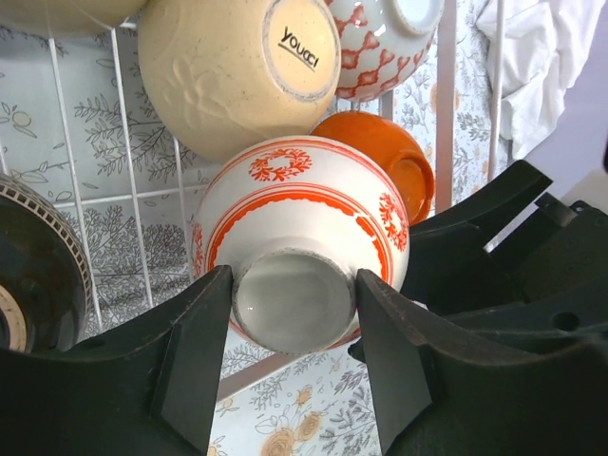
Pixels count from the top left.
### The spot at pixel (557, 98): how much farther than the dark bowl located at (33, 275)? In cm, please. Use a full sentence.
Measured from the camera, the spot at pixel (557, 98) sits behind the dark bowl located at (33, 275) by 45.7 centimetres.

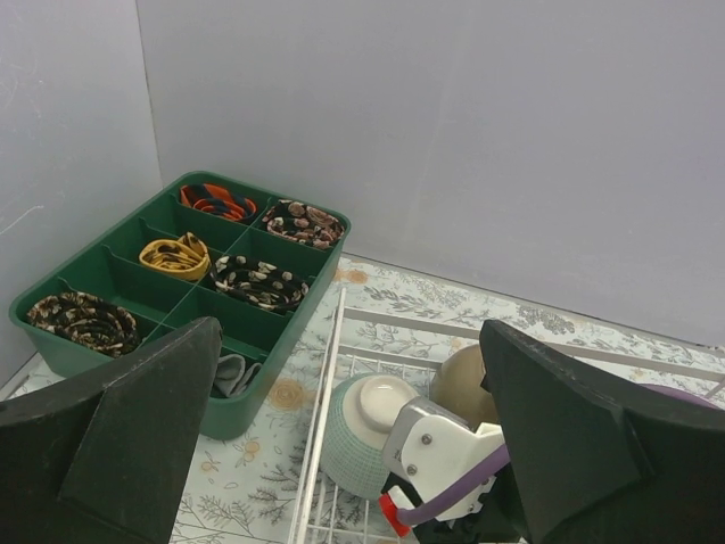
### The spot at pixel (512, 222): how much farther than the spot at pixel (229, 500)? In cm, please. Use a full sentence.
Measured from the camera, the spot at pixel (512, 222) sits behind the spot at pixel (229, 500) by 22.7 centimetres.

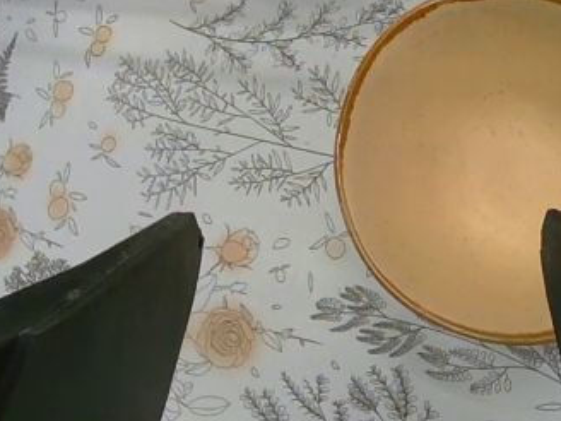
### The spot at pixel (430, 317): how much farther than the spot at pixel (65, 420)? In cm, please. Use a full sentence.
Measured from the camera, the spot at pixel (430, 317) sits behind the spot at pixel (65, 420) by 11.5 centimetres.

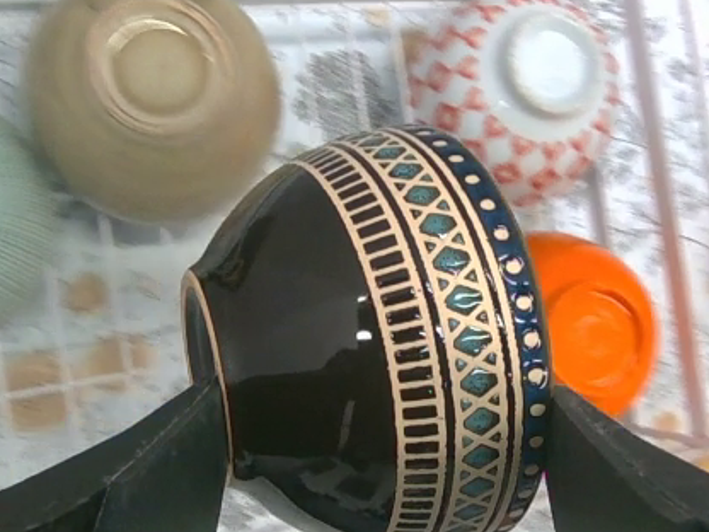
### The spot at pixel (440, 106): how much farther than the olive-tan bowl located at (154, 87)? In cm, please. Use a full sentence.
Measured from the camera, the spot at pixel (440, 106) sits behind the olive-tan bowl located at (154, 87) by 7.4 centimetres.

